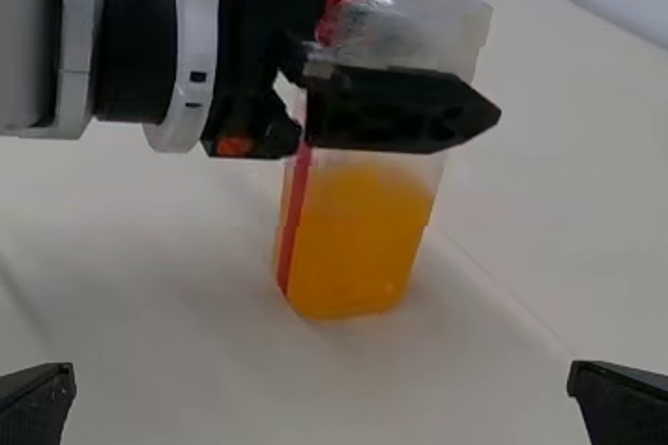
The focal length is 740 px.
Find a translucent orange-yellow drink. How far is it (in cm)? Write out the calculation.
Pixel: (356, 212)
Edges: (280, 228), (417, 246)
Size in the image = sqrt((417 - 280)^2 + (246 - 228)^2) = 138 px
Real size ≈ 6.0 cm
Distance = focal length * real size / size in the image = 740 * 6.0 / 138 = 32.2 cm
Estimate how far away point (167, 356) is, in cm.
29.5
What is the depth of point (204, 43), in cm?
23.0
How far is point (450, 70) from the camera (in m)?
0.26
